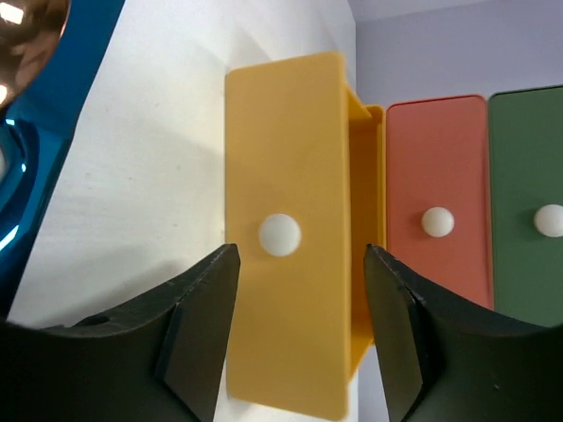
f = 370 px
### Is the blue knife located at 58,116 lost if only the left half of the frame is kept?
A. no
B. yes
A

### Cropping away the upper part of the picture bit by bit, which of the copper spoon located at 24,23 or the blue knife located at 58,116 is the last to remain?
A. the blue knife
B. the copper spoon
A

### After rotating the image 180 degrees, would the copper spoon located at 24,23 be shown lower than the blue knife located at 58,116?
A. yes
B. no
A

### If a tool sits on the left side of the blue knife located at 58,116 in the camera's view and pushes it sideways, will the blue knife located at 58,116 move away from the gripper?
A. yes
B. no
B

